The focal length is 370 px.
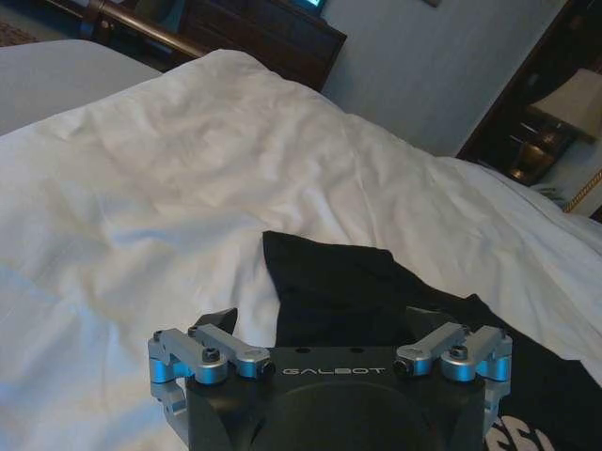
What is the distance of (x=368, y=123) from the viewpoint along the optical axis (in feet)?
4.825

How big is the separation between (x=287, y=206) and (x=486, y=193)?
1.084m

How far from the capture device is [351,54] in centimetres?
326.1

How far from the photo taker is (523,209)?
1.206m

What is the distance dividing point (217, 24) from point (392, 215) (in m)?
2.599

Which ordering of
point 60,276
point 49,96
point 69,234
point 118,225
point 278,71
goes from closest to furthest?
point 60,276 → point 69,234 → point 118,225 → point 49,96 → point 278,71

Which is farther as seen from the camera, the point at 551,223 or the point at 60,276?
the point at 551,223

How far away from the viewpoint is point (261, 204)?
1.721 ft

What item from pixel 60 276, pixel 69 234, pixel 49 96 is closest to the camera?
pixel 60 276

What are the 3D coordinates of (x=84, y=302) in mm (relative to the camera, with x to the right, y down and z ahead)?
(-158, 52, 265)

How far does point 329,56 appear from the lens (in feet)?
9.257

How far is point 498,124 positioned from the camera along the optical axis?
11.173ft

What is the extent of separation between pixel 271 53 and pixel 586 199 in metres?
2.331

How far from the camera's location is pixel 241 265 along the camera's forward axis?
389 mm

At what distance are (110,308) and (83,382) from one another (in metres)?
0.057

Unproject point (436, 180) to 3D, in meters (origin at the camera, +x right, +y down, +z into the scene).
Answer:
(0.441, -0.164, 1.220)

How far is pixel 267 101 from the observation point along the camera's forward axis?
3.454ft

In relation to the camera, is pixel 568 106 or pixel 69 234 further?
pixel 568 106

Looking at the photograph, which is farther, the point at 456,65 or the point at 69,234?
the point at 456,65

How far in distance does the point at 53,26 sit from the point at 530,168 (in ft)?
11.261

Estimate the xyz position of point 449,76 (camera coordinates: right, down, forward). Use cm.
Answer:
(133.2, -140.9, 336.4)

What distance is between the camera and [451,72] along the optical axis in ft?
10.978

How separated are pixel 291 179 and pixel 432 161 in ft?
3.321
